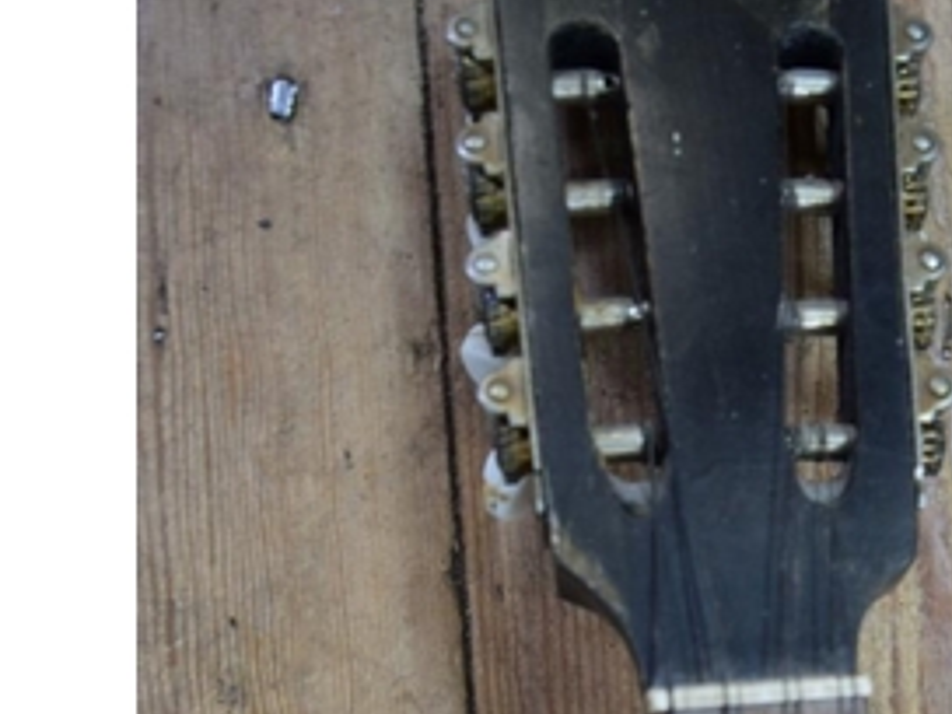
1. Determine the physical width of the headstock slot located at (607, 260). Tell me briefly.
11 millimeters wide.
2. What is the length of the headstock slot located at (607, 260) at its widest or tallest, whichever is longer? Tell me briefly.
Looks like 74 millimeters.
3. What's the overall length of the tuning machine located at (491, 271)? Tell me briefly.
75 millimeters end to end.
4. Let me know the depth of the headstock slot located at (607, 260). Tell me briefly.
Estimated at 440 millimeters.
